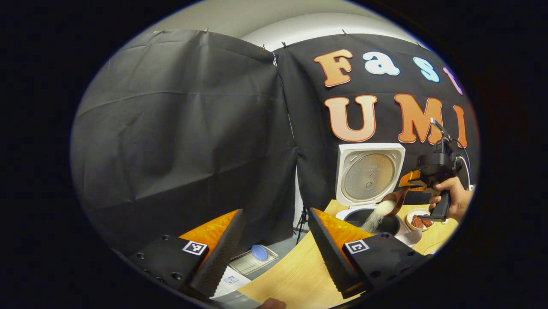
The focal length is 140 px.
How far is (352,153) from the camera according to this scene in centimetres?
34.9

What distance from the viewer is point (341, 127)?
2.578 feet

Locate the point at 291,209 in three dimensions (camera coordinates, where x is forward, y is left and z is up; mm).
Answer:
(1156, -155, -558)

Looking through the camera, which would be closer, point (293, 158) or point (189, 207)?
point (189, 207)

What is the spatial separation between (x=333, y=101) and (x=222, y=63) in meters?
0.729

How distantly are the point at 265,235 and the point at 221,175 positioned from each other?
78.1 cm

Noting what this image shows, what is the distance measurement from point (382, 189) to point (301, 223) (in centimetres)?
110.1

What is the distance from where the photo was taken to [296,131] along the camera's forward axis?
1.004 m

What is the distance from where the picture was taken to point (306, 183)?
107.2cm

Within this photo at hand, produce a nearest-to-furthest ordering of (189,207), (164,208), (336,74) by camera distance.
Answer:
(164,208)
(189,207)
(336,74)

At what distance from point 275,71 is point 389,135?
3.231 feet

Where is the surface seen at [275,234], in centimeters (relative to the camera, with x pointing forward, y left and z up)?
(108.4, -0.7, -82.6)

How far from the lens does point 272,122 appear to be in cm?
85.9

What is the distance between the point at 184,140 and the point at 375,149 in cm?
65.4

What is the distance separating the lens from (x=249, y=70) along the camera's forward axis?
0.726 meters

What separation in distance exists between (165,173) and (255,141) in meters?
0.487

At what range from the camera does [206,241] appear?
0.074 meters

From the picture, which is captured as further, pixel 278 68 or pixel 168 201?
pixel 278 68

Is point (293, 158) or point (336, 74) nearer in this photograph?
point (336, 74)

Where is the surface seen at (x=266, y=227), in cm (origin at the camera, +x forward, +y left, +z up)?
(92.2, 6.7, -62.9)

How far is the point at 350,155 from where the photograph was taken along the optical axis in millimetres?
353

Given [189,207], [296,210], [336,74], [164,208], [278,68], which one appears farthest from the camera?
[296,210]

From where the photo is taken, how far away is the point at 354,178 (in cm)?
38.6
